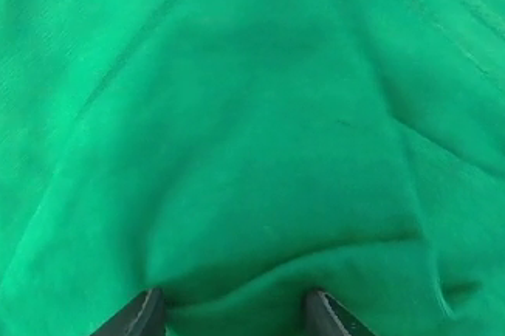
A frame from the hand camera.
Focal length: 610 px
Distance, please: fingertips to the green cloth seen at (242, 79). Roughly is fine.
54 millimeters.
